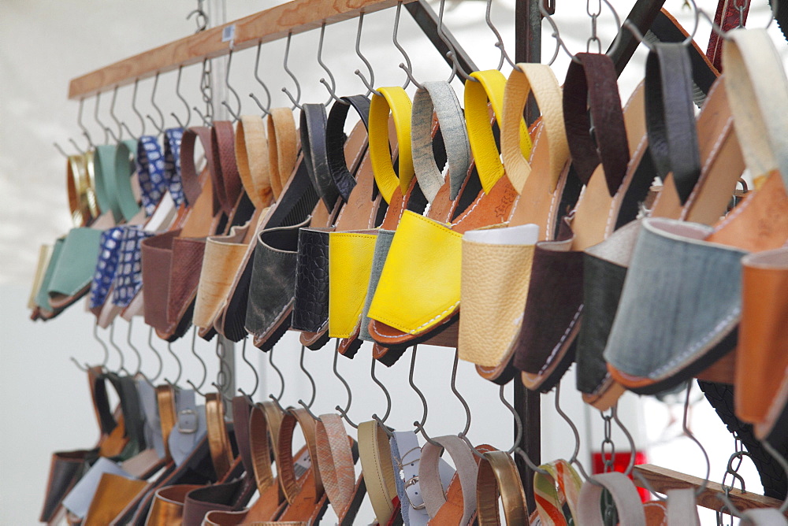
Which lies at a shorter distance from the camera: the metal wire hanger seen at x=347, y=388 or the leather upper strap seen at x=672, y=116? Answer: the leather upper strap
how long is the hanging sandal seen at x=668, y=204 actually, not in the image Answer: 23.8 cm
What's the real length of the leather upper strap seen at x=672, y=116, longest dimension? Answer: 10.4 cm
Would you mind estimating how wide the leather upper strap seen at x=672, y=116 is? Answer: 3.1 cm
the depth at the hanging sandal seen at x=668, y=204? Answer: 77.1 cm
